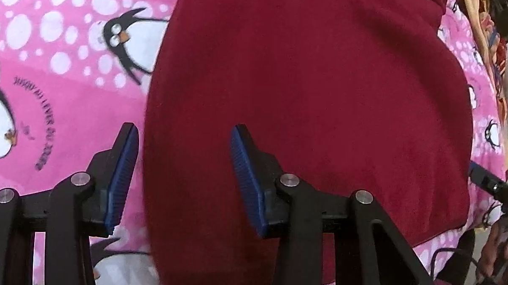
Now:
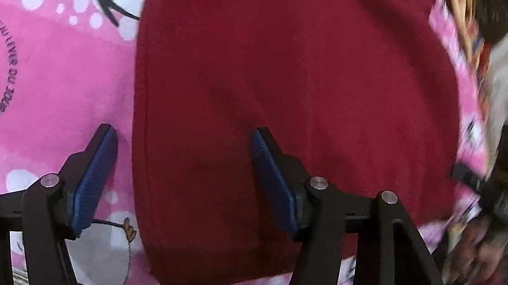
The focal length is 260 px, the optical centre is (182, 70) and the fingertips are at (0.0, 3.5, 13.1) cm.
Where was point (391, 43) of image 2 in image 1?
[395, 58]
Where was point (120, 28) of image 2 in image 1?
[142, 86]
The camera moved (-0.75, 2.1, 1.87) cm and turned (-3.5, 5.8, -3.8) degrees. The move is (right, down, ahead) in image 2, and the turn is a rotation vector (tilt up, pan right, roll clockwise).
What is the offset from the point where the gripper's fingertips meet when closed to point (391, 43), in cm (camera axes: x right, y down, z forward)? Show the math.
Match in image 1: (395, 58)
Lens distortion: too large to triangulate
Depth ≈ 18.4 cm
Right of the camera ≈ 19.4 cm
Down from the camera ≈ -2.5 cm
Offset = (right, down, depth) - fingertips = (19.4, -2.5, 18.4) - (0.0, 3.5, 13.1) = (19.4, -6.0, 5.3) cm
Would closing now pinch that exact spot? no
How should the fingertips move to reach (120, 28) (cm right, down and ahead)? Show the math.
Match in image 1: (142, 86)
Lens distortion: small
Without the rotation = (142, 86) rotated by (3.5, -5.8, 3.8) degrees = (114, 67)
Shift in y = 67 - 28 = 39 px
Pixels from centre = 67 - 70 = -3 px
Depth = (focal length × move down - pixels from centre × move ahead) / shift = (260 × 2.1 - (-3) × 1.87) / 39 = (546 - (-5.61)) / 39 = 551.61 / 39 = 14.1 cm
Right of the camera = (x - centre x) × depth / focal length = (120 - 182) × 14.1 / 260 = -3.4 cm
Down from the camera = (y - centre y) × depth / focal length = (28 - 70) × 14.1 / 260 = -2.3 cm
Offset = (right, down, depth) - fingertips = (-3.4, -2.3, 14.1) - (0.0, 3.5, 13.1) = (-3.4, -5.8, 1.0) cm
Would closing now pinch that exact spot? no
